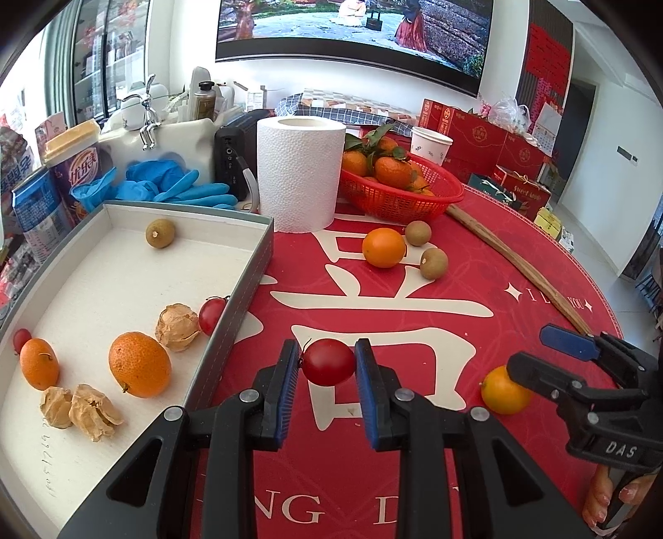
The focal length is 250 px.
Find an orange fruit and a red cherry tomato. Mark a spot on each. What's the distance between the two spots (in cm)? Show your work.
Orange fruit: at (139, 362), depth ~ 9.4 cm
Red cherry tomato: at (327, 360), depth ~ 10.7 cm
Gap across the image ~ 9.0 cm
Depth gap = 10.7 - 9.4 = 1.3 cm
Straight-line distance = sqrt(gap across the image**2 + depth gap**2) = sqrt(9.0**2 + 1.3**2) = 9.1 cm
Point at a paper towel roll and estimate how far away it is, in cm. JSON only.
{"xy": [300, 150], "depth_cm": 17.8}
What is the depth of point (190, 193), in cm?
21.6
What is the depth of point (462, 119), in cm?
100.7
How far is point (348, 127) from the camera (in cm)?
128.8
